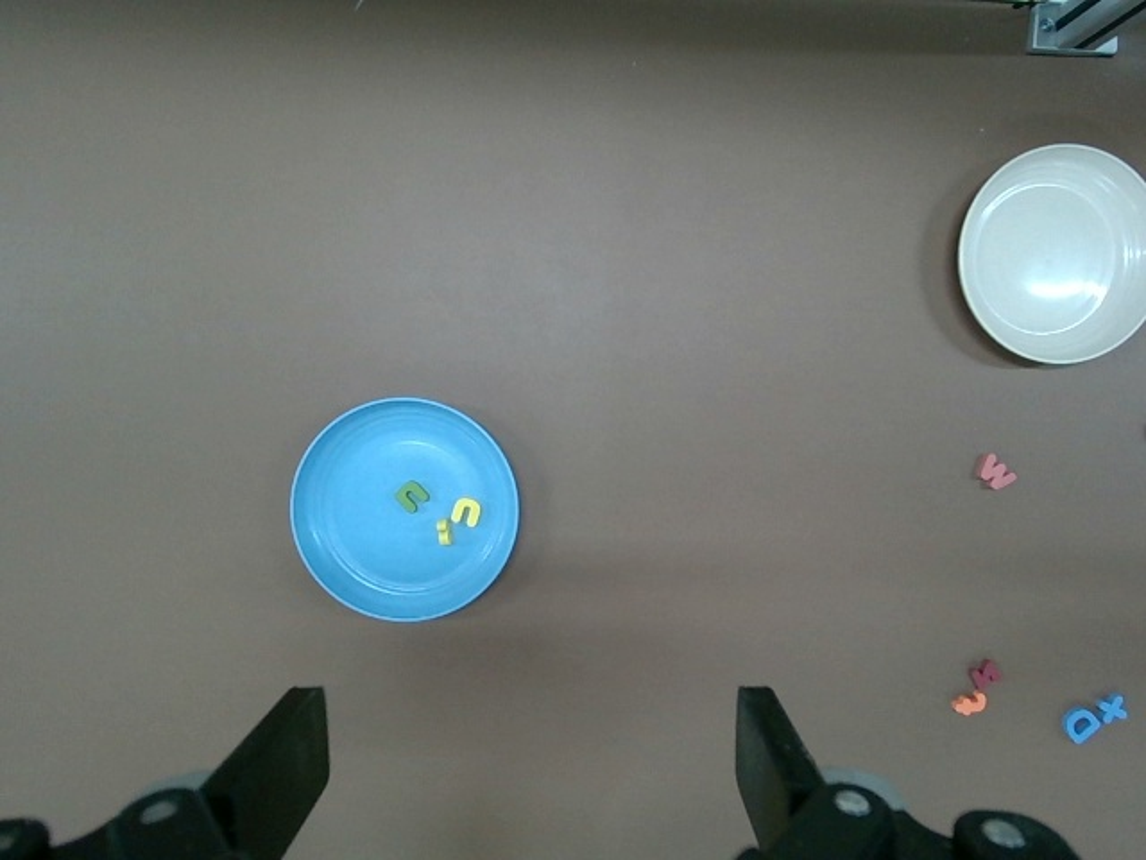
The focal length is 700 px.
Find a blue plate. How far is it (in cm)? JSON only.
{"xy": [376, 554], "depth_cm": 62.3}
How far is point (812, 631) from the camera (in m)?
0.658
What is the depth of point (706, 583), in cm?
64.9
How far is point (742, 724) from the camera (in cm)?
14.3
